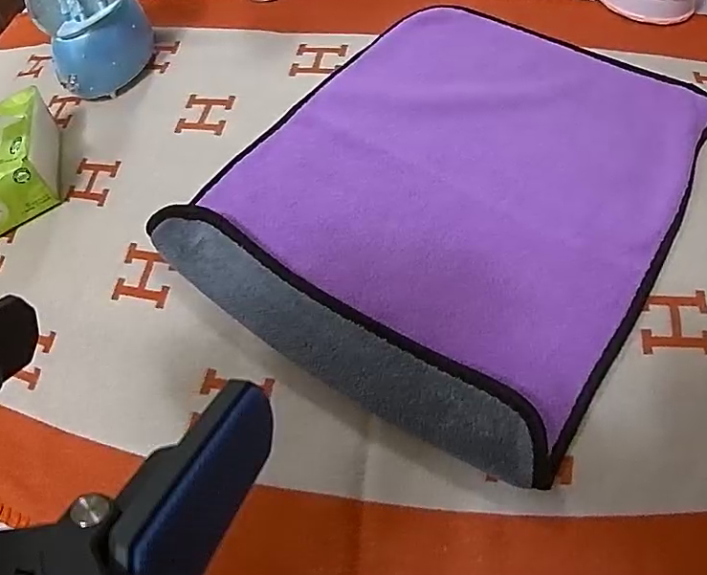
Input: What distance separates the surface at (140,193) from the camera in cm?
Output: Around 44 centimetres.
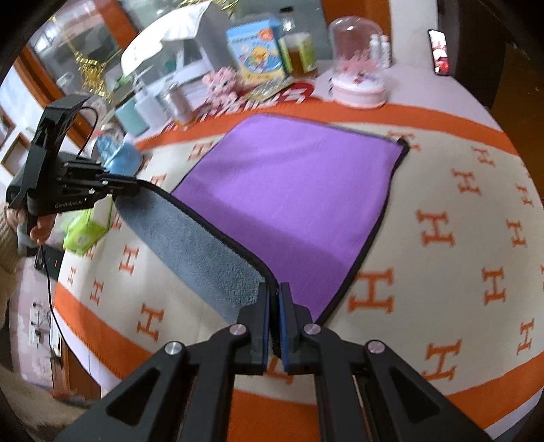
Input: What distance separates the surface at (252,236) from the camera in cm?
Output: Around 24 centimetres.
